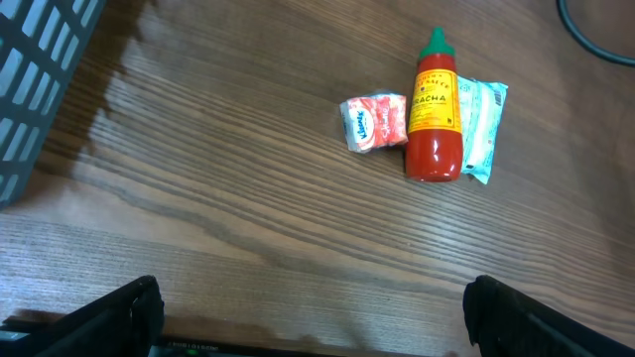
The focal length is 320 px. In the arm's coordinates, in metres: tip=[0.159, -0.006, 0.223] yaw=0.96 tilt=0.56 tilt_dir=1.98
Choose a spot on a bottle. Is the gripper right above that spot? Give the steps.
Bottle: at (435, 138)
Spot straight below the gripper: (242, 215)
Gap right in the picture ≈ 0.192 m
Gap up in the picture ≈ 0.080 m
Picture right, in the arm's axes = (cos(yaw), sin(yaw)) = (cos(0.96), sin(0.96)) = (0.574, 0.819)
Picture up, in the arm's axes = (-sin(yaw), cos(yaw)) = (-0.819, 0.574)
Move = gap right × picture right + gap up × picture up = 0.192 × (0.574, 0.819) + 0.080 × (-0.819, 0.574) = (0.045, 0.203) m
Target = tip + move = (0.159, -0.006) + (0.045, 0.203) = (0.204, 0.197) m
Length of the move = √(0.045² + 0.203²) = 0.208 m
Lined up (within 0.02 m)? 0.208 ≥ 0.02, so no
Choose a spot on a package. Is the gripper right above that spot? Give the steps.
Package: at (373, 113)
Spot straight below the gripper: (242, 215)
Gap right in the picture ≈ 0.131 m
Gap up in the picture ≈ 0.106 m
Picture right, in the arm's axes = (cos(yaw), sin(yaw)) = (cos(0.96), sin(0.96)) = (0.574, 0.819)
Picture up, in the arm's axes = (-sin(yaw), cos(yaw)) = (-0.819, 0.574)
Move = gap right × picture right + gap up × picture up = 0.131 × (0.574, 0.819) + 0.106 × (-0.819, 0.574) = (-0.012, 0.168) m
Target = tip + move = (0.159, -0.006) + (-0.012, 0.168) = (0.147, 0.162) m
Length of the move = √((-0.012)² + 0.168²) = 0.168 m
Lined up (within 0.02 m)? 0.168 ≥ 0.02, so no
